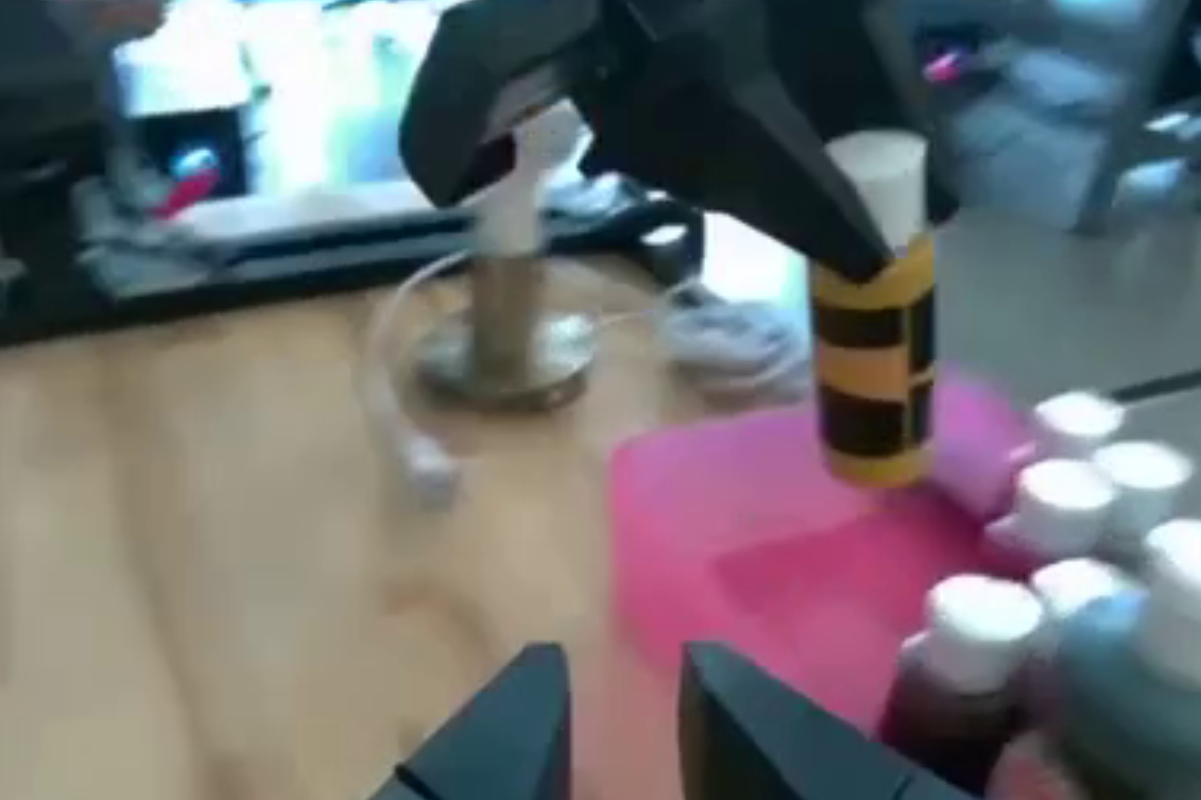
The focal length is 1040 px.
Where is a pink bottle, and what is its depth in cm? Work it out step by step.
Pixel: (1049, 530)
Endpoints: (1014, 500), (1092, 550)
Size in the image = sqrt((1092 - 1014)**2 + (550 - 500)**2) = 93 px
Actual size ~ 2.9 cm
Depth = focal length * actual size / size in the image = 1040 * 2.9 / 93 = 32.4 cm
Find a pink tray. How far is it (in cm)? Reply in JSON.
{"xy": [782, 562], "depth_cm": 46.1}
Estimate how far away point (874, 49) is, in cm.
25.8
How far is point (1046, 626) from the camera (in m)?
0.29
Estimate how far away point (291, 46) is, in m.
4.25
